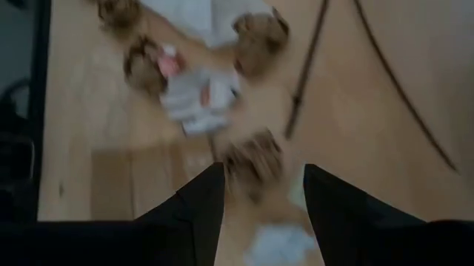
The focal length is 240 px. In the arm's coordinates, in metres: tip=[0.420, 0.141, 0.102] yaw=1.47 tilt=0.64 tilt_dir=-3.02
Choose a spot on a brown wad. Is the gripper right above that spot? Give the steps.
Brown wad: at (252, 158)
Where the gripper would land: (270, 185)
Gap right in the image ≈ -0.014 m
Gap up in the image ≈ 0.022 m
Image right, in the arm's axes = (cos(yaw), sin(yaw)) = (cos(1.47), sin(1.47)) = (0.101, 0.995)
Image up, in the arm's axes = (-sin(yaw), cos(yaw)) = (-0.995, 0.101)
Move = gap right × image right + gap up × image up = -0.014 × (0.101, 0.995) + 0.022 × (-0.995, 0.101) = (-0.023, -0.012) m
Goal = tip + move = (0.420, 0.141) + (-0.023, -0.012) = (0.397, 0.129) m
Length of the move = √((-0.023)² + (-0.012)²) = 0.026 m
Lined up (within 0.02 m)? 0.026 ≥ 0.02, so no
